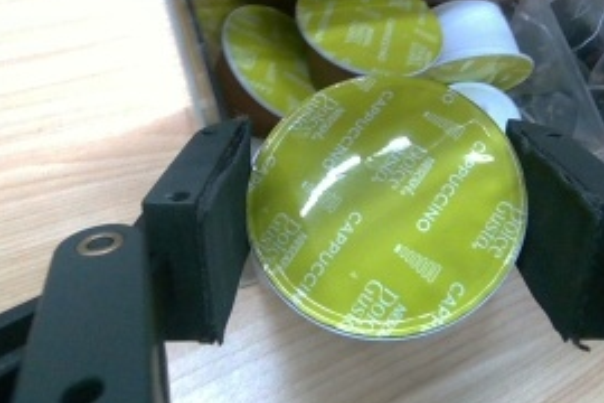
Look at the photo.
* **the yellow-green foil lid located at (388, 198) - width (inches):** 2
